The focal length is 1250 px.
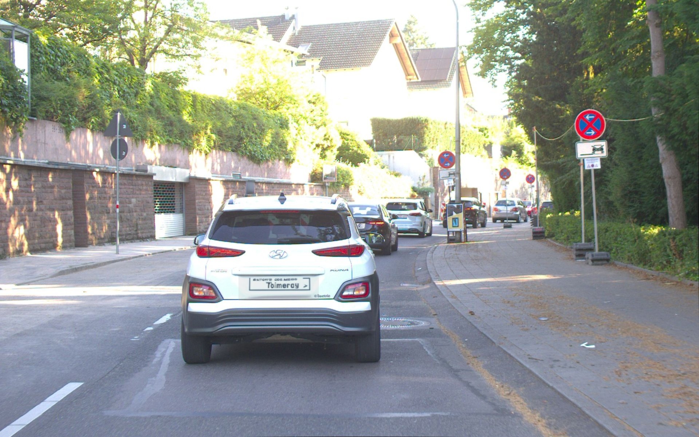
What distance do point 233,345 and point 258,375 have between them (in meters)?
0.37

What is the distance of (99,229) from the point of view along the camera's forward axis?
36.8 metres

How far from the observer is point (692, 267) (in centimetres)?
1920

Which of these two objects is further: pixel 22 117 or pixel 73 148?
pixel 73 148

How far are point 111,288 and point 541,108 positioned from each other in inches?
902

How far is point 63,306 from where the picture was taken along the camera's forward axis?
17.7 meters

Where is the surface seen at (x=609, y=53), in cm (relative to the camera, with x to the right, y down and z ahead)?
(706, -430, 3362)

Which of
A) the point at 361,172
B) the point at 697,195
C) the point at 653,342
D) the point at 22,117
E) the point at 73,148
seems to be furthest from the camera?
the point at 361,172

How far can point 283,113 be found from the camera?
65.2 metres

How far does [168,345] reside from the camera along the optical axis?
13093mm

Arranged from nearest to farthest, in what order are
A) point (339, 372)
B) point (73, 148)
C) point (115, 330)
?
point (339, 372), point (115, 330), point (73, 148)

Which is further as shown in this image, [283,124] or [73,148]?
[283,124]

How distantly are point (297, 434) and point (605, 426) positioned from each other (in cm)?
199

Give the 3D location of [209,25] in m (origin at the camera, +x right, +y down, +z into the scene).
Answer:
(-5.50, -7.50, 49.92)

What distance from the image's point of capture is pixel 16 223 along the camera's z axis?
97.7 feet

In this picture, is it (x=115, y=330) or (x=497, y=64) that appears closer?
(x=115, y=330)

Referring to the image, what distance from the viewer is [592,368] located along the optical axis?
408 inches

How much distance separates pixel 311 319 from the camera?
10480mm

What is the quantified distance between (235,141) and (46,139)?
71.2 feet

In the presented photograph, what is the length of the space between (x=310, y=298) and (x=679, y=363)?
313cm

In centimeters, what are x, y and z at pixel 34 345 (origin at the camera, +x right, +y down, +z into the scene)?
(-328, 136, 1307)

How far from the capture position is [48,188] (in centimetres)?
3251

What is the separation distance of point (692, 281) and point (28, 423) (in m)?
12.3
